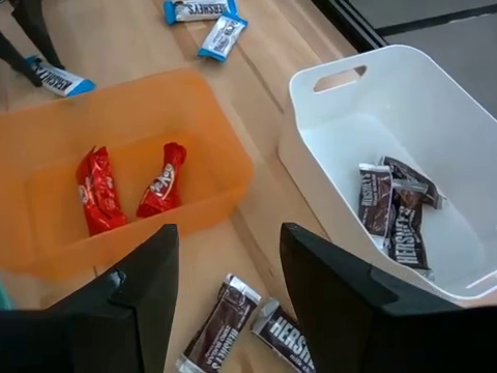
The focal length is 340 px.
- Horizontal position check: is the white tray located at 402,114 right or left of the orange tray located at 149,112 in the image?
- right
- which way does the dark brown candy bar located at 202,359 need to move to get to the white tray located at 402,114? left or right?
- right
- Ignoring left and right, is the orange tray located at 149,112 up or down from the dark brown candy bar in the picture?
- up
